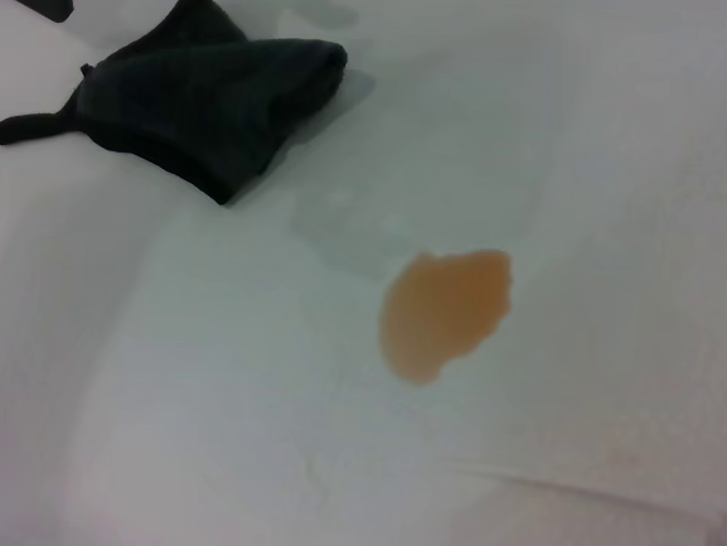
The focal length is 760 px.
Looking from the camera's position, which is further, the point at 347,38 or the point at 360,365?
the point at 347,38

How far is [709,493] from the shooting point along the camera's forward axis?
226 millimetres

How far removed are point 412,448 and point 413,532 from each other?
0.03m

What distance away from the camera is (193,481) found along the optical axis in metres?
0.27

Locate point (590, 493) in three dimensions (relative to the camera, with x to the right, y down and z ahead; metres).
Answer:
(0.069, 0.068, 0.235)

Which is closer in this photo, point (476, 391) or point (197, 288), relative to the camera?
point (476, 391)

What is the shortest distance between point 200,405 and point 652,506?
0.519 feet

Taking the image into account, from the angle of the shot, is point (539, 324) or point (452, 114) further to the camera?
point (452, 114)

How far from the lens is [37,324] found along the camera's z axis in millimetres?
324

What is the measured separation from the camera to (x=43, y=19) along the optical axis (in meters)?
0.41

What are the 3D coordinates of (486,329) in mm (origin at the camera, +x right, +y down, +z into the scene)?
(43, 20, 267)

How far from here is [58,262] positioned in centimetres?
33.6

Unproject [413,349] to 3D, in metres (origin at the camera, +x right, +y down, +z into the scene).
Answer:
(0.018, 0.027, 0.272)

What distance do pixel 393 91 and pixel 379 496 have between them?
0.17 metres

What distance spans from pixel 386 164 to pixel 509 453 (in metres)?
0.13

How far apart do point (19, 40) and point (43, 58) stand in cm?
2.5

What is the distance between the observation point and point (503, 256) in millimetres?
278

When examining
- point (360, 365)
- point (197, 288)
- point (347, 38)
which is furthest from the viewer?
point (347, 38)

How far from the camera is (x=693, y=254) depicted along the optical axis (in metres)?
0.26

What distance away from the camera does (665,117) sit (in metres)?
0.29

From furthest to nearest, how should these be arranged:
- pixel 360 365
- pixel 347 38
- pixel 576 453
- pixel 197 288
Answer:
pixel 347 38
pixel 197 288
pixel 360 365
pixel 576 453

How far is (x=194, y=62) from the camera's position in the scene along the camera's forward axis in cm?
32.3

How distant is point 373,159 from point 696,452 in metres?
0.16
